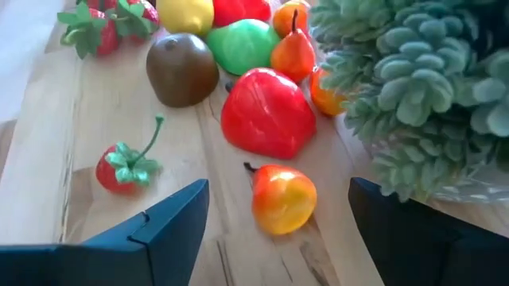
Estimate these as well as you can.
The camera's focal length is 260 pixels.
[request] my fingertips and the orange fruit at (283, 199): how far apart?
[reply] 8 millimetres
